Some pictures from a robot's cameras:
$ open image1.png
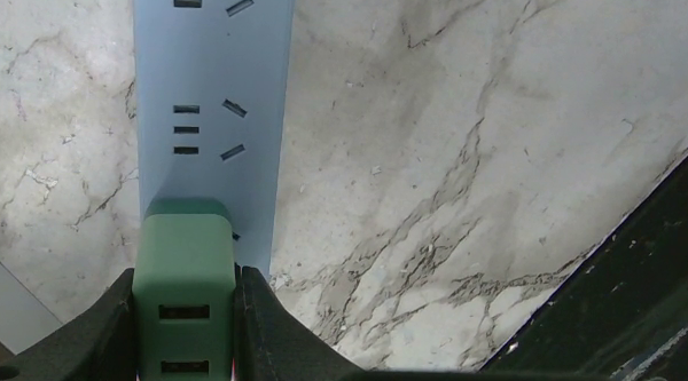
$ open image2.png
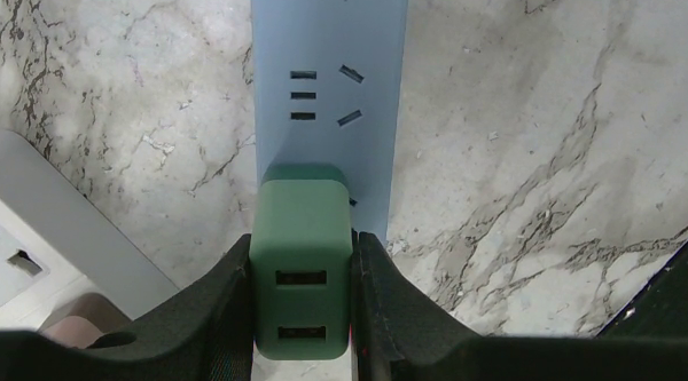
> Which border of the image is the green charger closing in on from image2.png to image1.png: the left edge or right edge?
left edge
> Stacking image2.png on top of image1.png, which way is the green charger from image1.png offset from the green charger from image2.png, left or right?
left
